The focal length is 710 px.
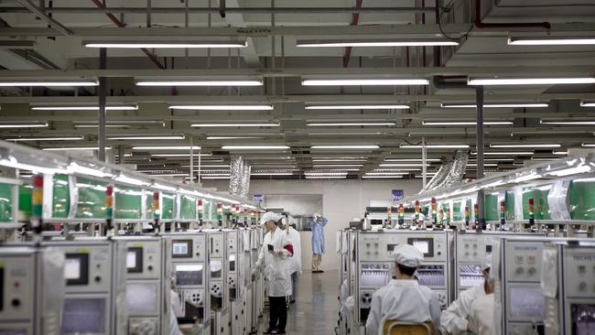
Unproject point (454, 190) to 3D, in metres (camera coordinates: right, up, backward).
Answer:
(2.33, -0.35, -10.59)

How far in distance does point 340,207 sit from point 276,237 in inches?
607

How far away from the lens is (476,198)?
11.1m

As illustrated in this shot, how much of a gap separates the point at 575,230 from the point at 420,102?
13.5ft

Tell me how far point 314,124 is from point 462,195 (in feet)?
9.44

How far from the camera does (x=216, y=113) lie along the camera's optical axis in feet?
39.8

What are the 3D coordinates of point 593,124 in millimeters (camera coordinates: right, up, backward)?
(4989, 733, -12031)

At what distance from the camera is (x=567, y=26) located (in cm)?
672

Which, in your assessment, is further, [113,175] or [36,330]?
[113,175]

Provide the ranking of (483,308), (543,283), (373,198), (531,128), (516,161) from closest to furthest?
(543,283)
(483,308)
(531,128)
(516,161)
(373,198)

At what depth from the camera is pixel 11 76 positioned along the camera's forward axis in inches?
324

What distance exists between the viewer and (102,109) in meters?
9.27

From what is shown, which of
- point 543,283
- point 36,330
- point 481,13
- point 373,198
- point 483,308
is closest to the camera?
point 36,330

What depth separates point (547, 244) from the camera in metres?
4.25

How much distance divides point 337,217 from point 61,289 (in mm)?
23627

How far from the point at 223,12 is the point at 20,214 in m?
2.69

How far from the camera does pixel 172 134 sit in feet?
42.4

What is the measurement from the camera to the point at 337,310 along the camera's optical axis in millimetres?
15125

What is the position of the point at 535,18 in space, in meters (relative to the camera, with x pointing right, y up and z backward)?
(2.33, 1.46, -7.00)

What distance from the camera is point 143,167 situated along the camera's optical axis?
69.9ft

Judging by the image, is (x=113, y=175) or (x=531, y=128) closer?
(x=113, y=175)

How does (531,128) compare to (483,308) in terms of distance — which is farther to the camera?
(531,128)

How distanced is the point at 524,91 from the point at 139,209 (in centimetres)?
556
